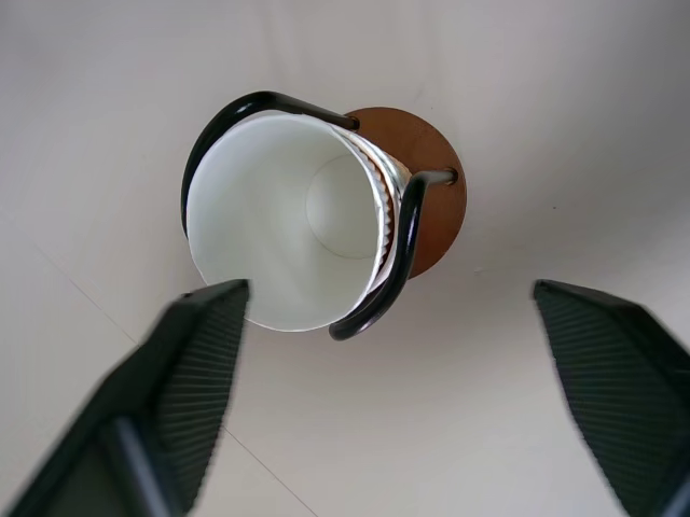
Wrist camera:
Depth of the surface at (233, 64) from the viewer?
10.7 inches
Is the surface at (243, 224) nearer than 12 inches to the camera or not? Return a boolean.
True
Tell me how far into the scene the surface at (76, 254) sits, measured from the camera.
13.8 inches
